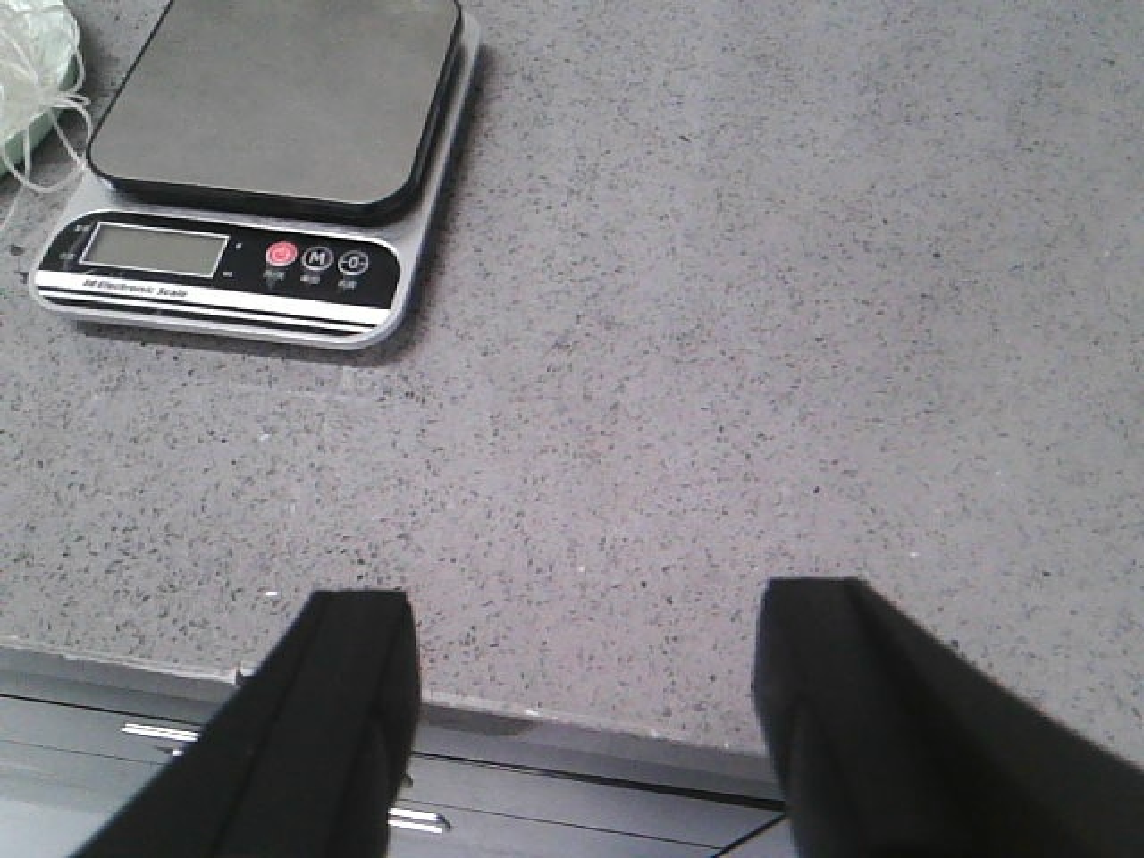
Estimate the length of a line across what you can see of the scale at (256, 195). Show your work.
Actual size ≈ 14.3 cm
Edges: (91, 141), (443, 179)
Size in the image = sqrt((443 - 91)^2 + (179 - 141)^2) = 354 px
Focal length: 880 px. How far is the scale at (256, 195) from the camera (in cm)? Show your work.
Depth = focal length * actual size / size in the image = 880 * 14.3 / 354 = 35.5 cm
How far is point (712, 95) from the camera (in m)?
0.439
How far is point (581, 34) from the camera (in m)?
0.462
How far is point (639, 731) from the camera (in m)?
0.279
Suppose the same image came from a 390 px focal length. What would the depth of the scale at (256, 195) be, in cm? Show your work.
Depth = focal length * actual size / size in the image = 390 * 14.3 / 354 = 15.8 cm
